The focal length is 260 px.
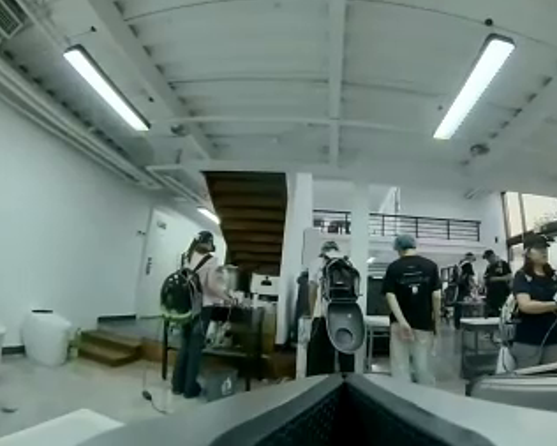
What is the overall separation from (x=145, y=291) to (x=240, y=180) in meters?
2.694

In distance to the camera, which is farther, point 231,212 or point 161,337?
point 231,212

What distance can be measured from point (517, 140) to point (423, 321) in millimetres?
2180

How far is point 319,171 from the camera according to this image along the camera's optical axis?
11.437 feet

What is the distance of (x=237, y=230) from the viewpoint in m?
4.910

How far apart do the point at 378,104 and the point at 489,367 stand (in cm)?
334.0

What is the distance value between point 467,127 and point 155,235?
5.313 meters

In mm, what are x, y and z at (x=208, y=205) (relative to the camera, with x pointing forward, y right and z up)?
(5388, -1379, 348)

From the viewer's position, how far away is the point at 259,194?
437.1 cm

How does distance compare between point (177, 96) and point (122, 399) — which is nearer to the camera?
point (122, 399)

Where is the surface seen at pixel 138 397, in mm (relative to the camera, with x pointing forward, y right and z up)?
(2111, -1338, -1518)

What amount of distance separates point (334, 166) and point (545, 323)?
2.837m

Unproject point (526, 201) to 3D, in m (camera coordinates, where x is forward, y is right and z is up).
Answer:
(5.308, 6.706, 0.689)

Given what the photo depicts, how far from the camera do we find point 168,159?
3962 mm

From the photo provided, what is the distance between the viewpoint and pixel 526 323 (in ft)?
4.072

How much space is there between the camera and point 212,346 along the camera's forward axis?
2952 millimetres

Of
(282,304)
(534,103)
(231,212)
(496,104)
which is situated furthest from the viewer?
(231,212)

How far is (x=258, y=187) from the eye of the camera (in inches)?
167.14

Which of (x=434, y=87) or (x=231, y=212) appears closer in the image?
(x=434, y=87)

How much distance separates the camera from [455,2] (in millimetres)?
1209

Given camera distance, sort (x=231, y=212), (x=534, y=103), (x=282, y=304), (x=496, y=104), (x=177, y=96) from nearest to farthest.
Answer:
(x=534, y=103) < (x=496, y=104) < (x=177, y=96) < (x=282, y=304) < (x=231, y=212)

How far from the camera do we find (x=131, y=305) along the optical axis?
4401 millimetres

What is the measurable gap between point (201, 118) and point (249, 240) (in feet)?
9.084
